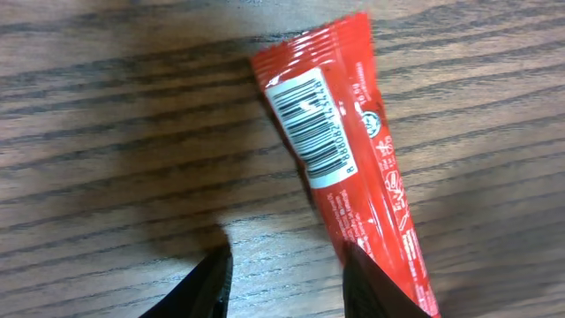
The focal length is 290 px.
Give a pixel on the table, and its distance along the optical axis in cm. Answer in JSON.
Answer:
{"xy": [105, 132], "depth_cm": 7.6}

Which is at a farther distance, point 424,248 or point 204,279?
point 424,248

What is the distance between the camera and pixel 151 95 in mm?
76

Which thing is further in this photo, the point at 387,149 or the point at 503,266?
the point at 503,266

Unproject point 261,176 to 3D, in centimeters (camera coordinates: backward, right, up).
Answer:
(-9.0, -0.7, -0.5)

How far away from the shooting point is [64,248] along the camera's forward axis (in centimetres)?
8.3

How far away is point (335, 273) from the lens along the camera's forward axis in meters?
0.11

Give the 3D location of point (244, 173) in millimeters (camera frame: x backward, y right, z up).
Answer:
(-89, -12, -4)

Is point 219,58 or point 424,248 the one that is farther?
point 424,248

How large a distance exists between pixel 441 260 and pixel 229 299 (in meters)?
0.09

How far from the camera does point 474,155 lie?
4.24 inches

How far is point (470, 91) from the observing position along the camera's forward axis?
0.323 ft

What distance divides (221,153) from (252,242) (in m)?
0.03

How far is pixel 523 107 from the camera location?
0.11 metres

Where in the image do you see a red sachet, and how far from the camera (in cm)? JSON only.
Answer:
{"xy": [354, 168], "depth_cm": 8.8}

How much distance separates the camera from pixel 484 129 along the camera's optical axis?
10.5 centimetres

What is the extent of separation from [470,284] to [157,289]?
5.28 inches

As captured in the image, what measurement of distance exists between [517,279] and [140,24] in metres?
0.19

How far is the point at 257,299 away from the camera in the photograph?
105 mm
